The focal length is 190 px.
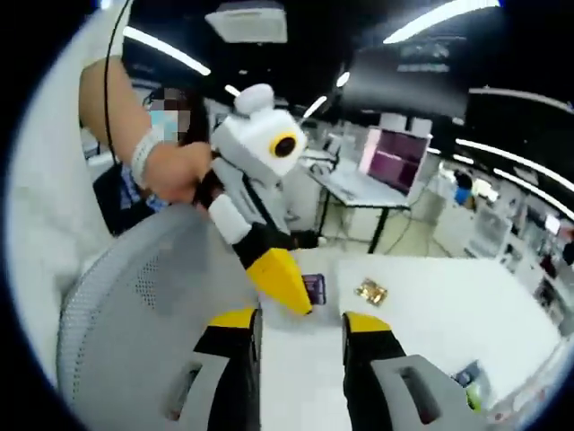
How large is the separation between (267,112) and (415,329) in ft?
1.34

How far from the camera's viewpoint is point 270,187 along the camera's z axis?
7.28 inches

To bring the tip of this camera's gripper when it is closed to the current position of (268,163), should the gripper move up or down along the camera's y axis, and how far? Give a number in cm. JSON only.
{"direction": "up", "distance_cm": 10.9}

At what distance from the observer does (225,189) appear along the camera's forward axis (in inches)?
5.37

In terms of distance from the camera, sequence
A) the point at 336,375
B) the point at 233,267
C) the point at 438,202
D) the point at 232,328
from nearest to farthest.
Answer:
1. the point at 232,328
2. the point at 336,375
3. the point at 233,267
4. the point at 438,202

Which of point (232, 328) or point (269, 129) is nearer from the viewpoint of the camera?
point (232, 328)

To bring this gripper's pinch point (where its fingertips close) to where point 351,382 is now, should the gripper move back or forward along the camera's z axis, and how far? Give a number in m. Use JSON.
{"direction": "back", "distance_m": 0.070}

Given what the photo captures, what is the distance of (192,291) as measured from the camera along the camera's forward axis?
1.017 ft

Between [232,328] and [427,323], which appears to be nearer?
[232,328]

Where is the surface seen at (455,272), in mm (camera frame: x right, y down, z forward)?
(524, 161, 462)

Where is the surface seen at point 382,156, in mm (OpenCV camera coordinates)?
(356, -288, 717)

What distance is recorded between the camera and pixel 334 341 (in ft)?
0.85

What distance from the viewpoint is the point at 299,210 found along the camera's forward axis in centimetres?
185.7

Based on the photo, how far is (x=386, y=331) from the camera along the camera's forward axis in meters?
0.08

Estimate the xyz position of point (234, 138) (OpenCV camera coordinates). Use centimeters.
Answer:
(-5.3, -7.0, 13.8)

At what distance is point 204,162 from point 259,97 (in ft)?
0.26

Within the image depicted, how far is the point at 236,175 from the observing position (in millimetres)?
150

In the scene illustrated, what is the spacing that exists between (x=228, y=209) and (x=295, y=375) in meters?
0.23

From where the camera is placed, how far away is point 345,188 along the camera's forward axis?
27.70 inches

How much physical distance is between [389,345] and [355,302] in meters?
0.31

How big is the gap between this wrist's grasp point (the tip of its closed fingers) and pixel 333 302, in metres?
0.24

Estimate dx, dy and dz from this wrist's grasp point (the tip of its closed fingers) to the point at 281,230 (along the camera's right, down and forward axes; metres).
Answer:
(-0.027, -0.050, 0.040)

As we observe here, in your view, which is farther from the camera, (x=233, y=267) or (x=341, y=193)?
(x=341, y=193)

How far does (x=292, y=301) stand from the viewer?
0.378 ft

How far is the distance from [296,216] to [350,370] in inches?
72.23

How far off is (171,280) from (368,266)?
476 mm

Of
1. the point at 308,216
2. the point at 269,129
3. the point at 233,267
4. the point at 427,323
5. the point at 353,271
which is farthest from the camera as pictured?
the point at 308,216
